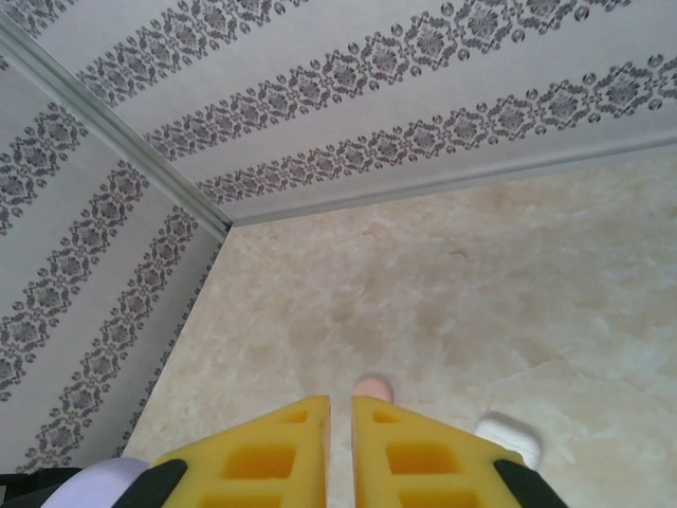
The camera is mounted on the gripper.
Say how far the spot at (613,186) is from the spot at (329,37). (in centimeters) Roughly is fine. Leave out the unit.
38
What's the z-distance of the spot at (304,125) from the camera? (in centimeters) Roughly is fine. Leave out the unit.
64
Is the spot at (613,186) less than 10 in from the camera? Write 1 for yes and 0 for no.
0
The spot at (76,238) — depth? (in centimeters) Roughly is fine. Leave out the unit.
70
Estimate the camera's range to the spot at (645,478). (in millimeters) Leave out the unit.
326
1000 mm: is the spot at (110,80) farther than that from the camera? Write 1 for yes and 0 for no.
0
